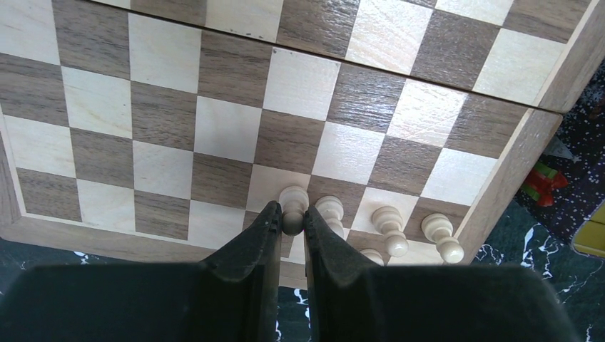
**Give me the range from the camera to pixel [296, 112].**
146 millimeters

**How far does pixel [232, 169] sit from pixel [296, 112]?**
45 millimeters

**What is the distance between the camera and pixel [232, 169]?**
160 millimeters

